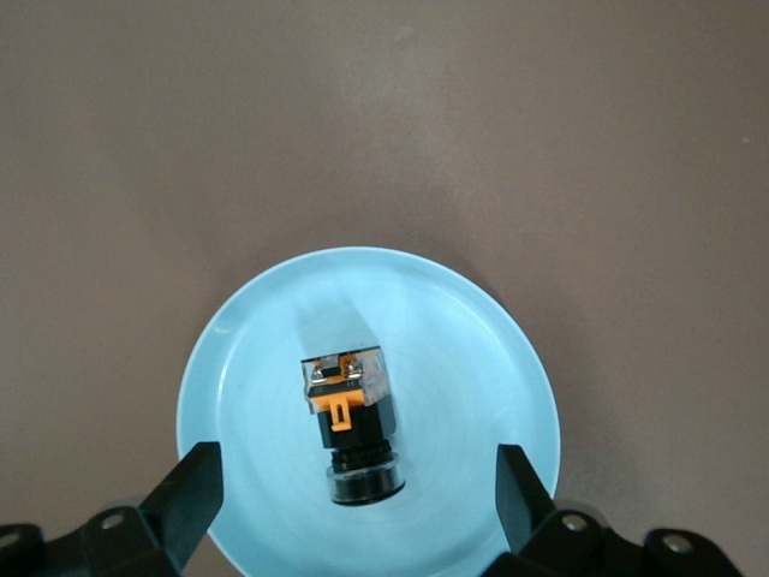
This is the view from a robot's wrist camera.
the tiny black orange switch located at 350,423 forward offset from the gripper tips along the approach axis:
3.7 cm
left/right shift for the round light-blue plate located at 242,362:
6.6 cm to the left
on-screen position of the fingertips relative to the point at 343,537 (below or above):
above
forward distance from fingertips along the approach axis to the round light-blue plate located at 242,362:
7.9 cm
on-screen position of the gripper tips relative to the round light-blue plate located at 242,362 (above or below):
below
